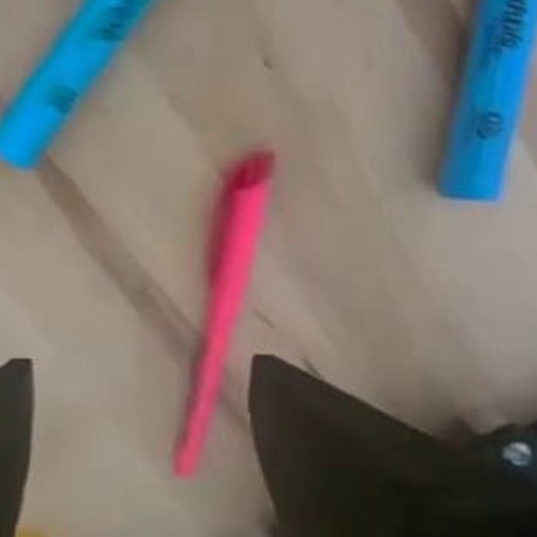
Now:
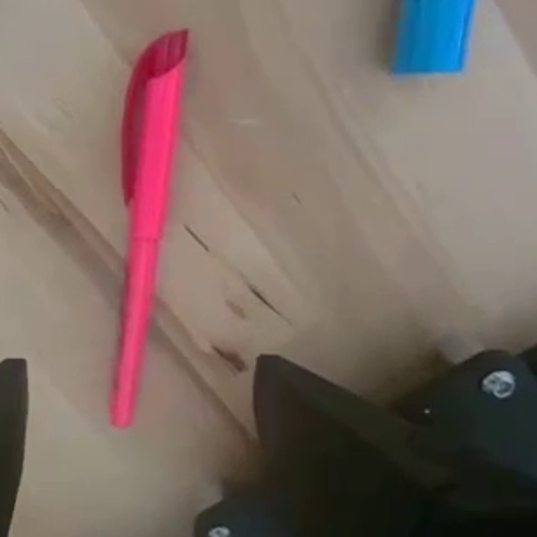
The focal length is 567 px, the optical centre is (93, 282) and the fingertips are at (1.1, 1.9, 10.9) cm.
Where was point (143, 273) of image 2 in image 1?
[217, 350]
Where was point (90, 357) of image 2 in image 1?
[161, 416]
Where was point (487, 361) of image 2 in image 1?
[507, 432]
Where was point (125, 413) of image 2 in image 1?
[188, 464]
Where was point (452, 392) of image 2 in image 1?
[478, 459]
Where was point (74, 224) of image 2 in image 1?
[159, 305]
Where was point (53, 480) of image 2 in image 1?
[116, 520]
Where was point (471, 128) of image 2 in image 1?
[499, 239]
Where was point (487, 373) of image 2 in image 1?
[506, 443]
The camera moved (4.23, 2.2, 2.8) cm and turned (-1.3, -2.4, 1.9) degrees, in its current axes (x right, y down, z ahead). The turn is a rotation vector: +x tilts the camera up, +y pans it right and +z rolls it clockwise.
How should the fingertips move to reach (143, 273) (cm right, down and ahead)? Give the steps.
Match in image 1: (217, 350)
Lens distortion: small
Without the rotation = (217, 350) rotated by (1.3, 2.4, -1.9) degrees = (244, 333)
Disparity in x = 244 − 143 = 101 px
Pixels from centre = 244 − 93 = 151 px
Depth = (focal length × move right − pixels from centre × move ahead) / disparity = (567 × 4.23 − 151 × 2.8) / 101 = (2398.41 − 422.8) / 101 = 1975.61 / 101 = 19.6 cm
Right of the camera = (x − centre x) × depth / focal length = (143 − 93) × 19.6 / 567 = 1.7 cm
Down from the camera = (y − centre y) × depth / focal length = (273 − 282) × 19.6 / 567 = -0.3 cm
Offset = (right, down, depth) − fingertips = (1.7, -0.3, 19.6) − (1.1, 1.9, 10.9) = (0.6, -2.2, 8.7) cm
Between the fingers? no
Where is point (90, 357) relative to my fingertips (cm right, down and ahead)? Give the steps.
Match in image 1: (161, 416)
Lens distortion: small
Without the rotation = (161, 416) rotated by (1.3, 2.4, -1.9) degrees = (189, 401)
Disparity in x = 189 − 90 = 99 px
Pixels from centre = 189 − 93 = 96 px
Depth = (focal length × move right − pixels from centre × move ahead) / disparity = (567 × 4.23 − 96 × 2.8) / 99 = (2398.41 − 268.8) / 99 = 2129.61 / 99 = 21.5 cm
Right of the camera = (x − centre x) × depth / focal length = (90 − 93) × 21.5 / 567 = -0.1 cm
Down from the camera = (y − centre y) × depth / focal length = (357 − 282) × 21.5 / 567 = 2.8 cm
Offset = (right, down, depth) − fingertips = (-0.1, 2.8, 21.5) − (1.1, 1.9, 10.9) = (-1.2, 0.9, 10.6) cm
Between the fingers? no
